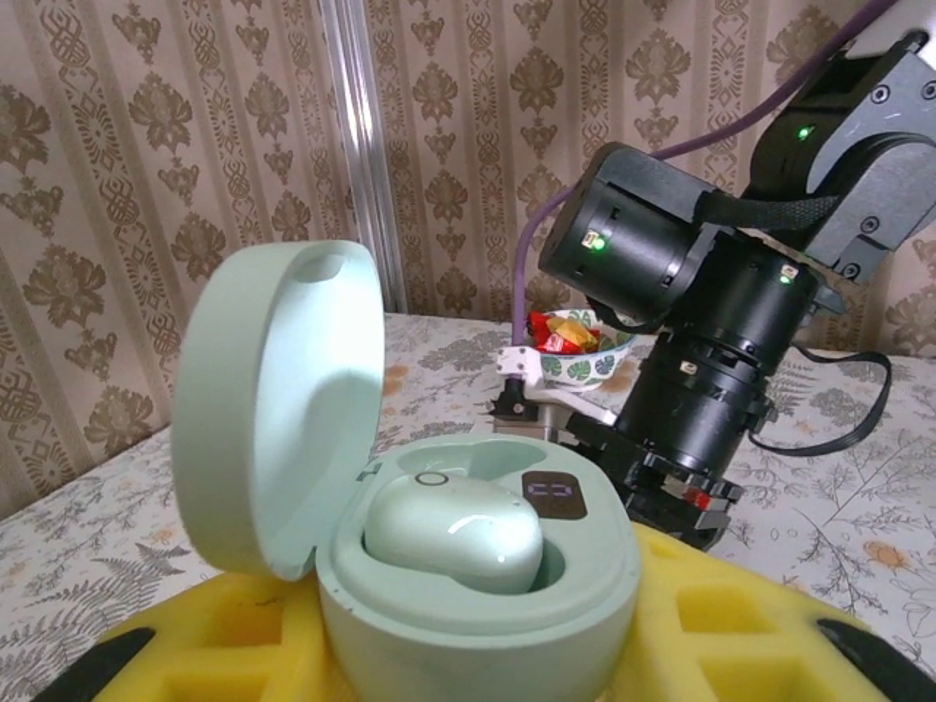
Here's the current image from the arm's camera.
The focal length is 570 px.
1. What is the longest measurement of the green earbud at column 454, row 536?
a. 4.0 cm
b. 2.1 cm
b. 2.1 cm
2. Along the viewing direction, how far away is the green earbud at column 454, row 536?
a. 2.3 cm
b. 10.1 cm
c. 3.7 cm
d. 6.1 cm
d. 6.1 cm
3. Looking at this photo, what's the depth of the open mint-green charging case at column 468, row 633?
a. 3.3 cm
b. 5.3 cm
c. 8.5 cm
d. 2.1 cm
b. 5.3 cm
